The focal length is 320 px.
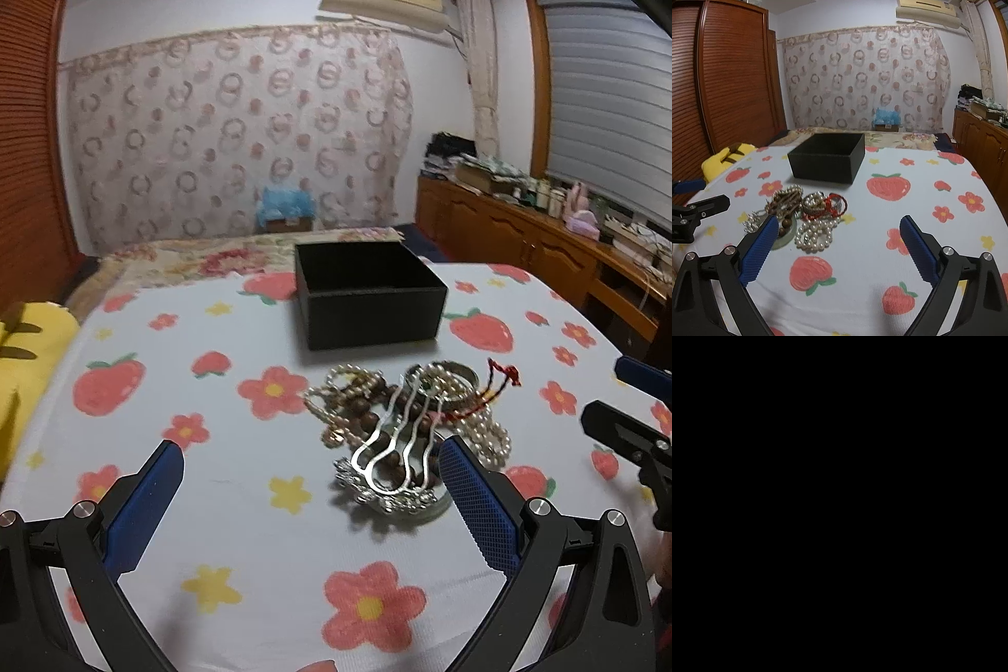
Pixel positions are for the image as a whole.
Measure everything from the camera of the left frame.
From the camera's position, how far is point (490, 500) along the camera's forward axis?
0.07m

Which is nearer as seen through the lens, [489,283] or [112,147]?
[489,283]

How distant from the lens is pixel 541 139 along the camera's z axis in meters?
1.38

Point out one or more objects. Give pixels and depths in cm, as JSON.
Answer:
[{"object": "silver hair comb", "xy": [390, 457], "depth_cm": 18.8}, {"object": "strawberry-print bed cover", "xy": [229, 517], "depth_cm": 15.5}, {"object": "open black box", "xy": [367, 295], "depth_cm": 25.8}]

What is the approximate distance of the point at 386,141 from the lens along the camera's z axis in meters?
1.89

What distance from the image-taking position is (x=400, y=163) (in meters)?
2.04

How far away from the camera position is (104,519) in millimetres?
54

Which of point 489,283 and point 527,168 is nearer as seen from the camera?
point 489,283

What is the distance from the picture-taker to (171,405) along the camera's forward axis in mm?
222

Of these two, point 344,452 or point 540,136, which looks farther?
point 540,136

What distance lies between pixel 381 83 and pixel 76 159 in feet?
6.91

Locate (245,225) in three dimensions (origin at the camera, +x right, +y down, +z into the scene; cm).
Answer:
(-60.8, -76.1, 202.3)

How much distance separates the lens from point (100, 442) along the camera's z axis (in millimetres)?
183

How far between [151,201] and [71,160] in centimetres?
72.8

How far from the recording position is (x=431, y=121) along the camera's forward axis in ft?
6.17

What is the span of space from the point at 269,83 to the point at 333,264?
1951 mm

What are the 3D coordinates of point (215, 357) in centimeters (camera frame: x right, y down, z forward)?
(-10.8, 1.8, 27.3)

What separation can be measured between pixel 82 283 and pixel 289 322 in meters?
1.02
